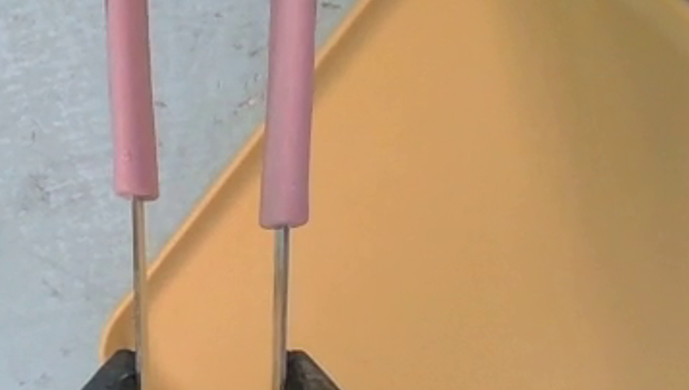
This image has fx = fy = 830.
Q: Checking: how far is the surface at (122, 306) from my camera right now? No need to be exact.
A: ~29 cm
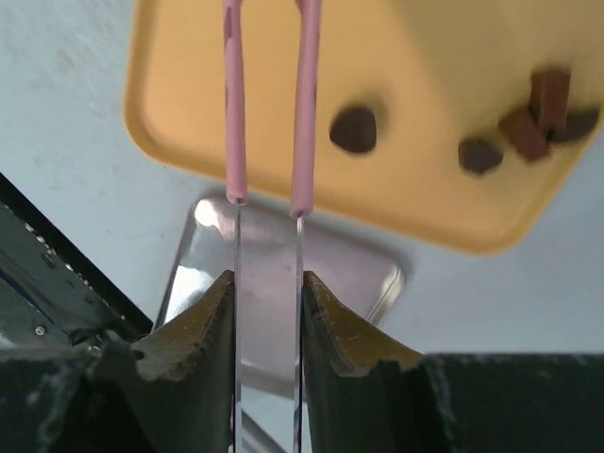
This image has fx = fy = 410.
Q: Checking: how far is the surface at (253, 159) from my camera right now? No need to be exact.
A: ~30 cm
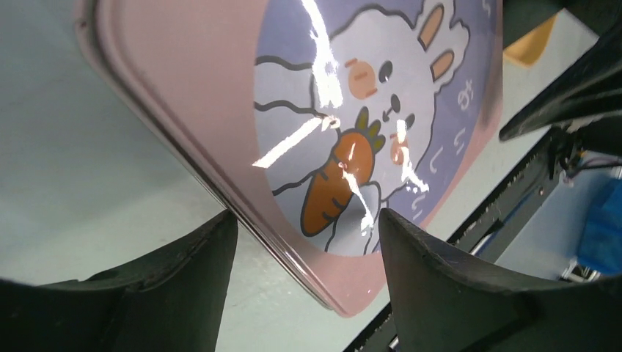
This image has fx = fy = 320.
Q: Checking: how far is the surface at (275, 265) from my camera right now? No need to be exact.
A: ~22 cm
